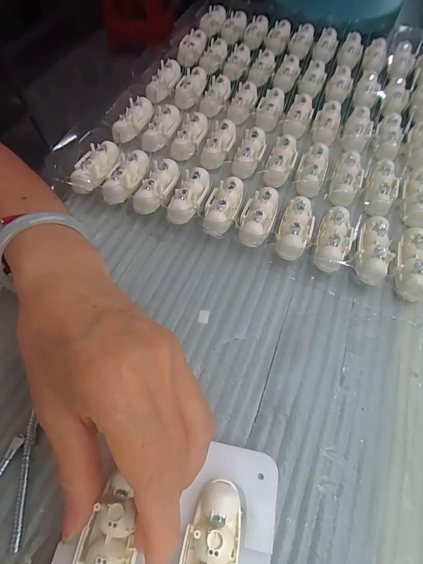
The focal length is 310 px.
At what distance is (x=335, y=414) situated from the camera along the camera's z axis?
188mm

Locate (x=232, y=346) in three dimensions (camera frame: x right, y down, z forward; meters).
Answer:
(0.015, 0.045, 0.212)

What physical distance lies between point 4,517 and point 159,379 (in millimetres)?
131

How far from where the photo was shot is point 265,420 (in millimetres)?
189

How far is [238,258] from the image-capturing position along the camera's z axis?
24.5 cm

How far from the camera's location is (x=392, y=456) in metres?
0.179

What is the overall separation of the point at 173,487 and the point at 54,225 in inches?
6.21

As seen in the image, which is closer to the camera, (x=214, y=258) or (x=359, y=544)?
(x=359, y=544)

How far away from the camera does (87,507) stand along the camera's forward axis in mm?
137

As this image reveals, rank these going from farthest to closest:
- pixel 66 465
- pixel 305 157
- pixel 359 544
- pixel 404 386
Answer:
pixel 305 157 > pixel 404 386 > pixel 359 544 > pixel 66 465

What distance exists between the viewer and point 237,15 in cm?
43.2

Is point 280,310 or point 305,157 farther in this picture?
point 305,157

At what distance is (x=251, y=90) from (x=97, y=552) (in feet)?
1.314

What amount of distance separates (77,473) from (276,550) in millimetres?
111

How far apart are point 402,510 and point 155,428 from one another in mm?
152

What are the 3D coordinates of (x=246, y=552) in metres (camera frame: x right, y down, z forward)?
(0.016, 0.127, 0.145)

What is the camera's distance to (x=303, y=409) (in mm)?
190

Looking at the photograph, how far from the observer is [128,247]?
0.829 ft

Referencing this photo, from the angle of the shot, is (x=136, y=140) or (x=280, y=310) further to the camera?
(x=136, y=140)

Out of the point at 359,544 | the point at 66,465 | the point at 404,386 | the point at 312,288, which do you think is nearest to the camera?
the point at 66,465

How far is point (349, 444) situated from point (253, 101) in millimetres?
331

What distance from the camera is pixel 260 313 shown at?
0.734 ft

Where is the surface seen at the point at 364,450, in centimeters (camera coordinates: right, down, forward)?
(8.9, 9.8, 17.9)
